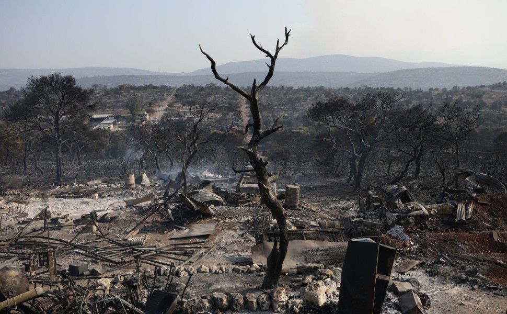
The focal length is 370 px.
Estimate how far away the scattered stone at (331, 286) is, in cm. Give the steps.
Edge pixels: (329, 278), (329, 293)
Physical span ≈ 28.6 cm
Apparent span = 293 - 278 = 15 px
Depth = focal length · physical span / apparent span = 370 · 28.6 / 15 = 705.5 cm
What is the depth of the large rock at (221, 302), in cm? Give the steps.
Edge pixels: (220, 292), (220, 310)
Physical span ≈ 31.2 cm
Apparent span = 310 - 292 = 18 px
Depth = focal length · physical span / apparent span = 370 · 31.2 / 18 = 641.3 cm
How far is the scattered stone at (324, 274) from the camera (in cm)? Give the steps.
Edge pixels: (315, 272), (334, 275)
Physical span ≈ 40.8 cm
Apparent span = √((334 - 315)² + (275 - 272)²) = 19 px
Depth = focal length · physical span / apparent span = 370 · 40.8 / 19 = 794.5 cm
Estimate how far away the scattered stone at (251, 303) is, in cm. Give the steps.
Edge pixels: (250, 293), (250, 311)
Physical span ≈ 30.9 cm
Apparent span = 311 - 293 = 18 px
Depth = focal length · physical span / apparent span = 370 · 30.9 / 18 = 635.2 cm
